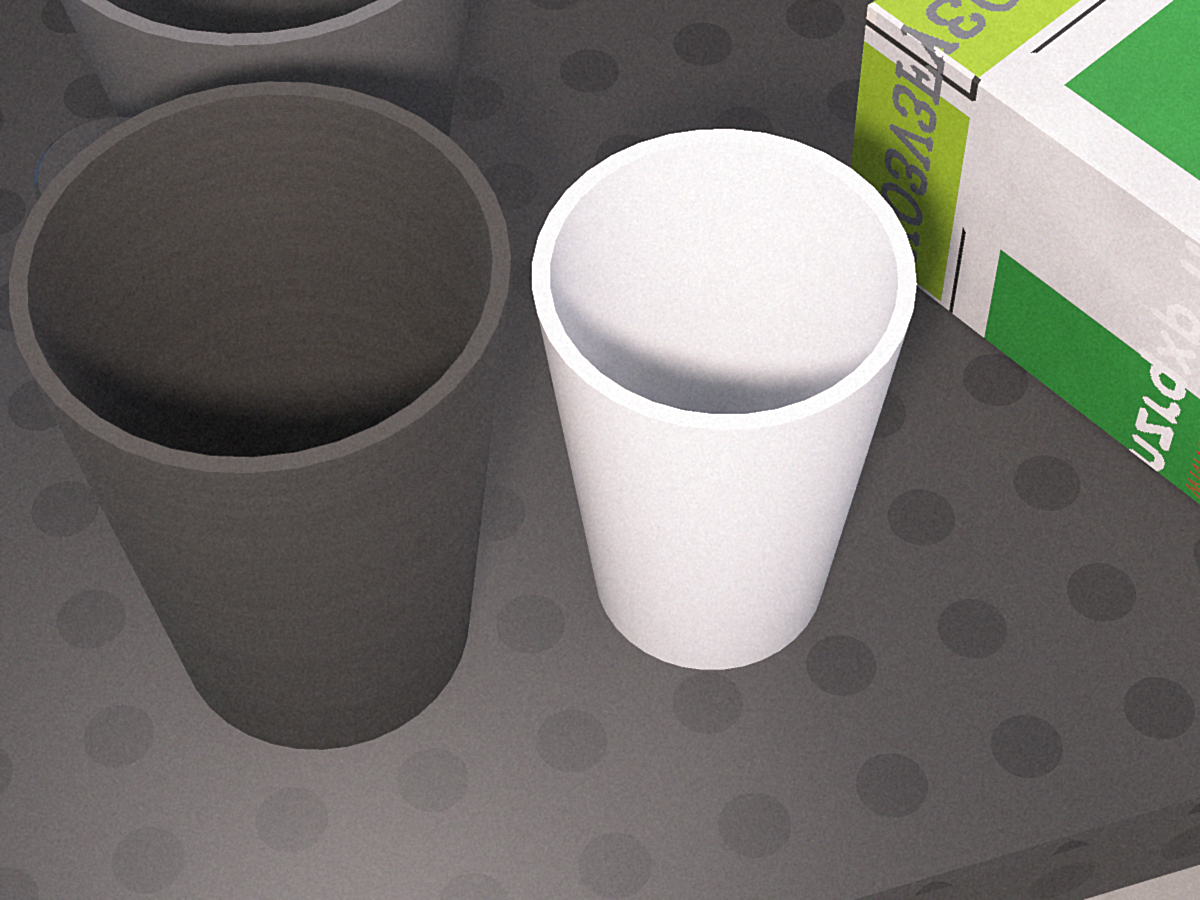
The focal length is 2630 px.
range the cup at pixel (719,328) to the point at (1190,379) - 3.7 in
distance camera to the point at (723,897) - 19.2 in
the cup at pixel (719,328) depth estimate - 19.8 in
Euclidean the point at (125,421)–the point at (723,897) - 5.5 in
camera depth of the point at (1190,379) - 20.2 in
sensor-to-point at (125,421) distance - 18.8 in
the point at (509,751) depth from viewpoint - 19.9 in
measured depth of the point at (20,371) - 22.0 in
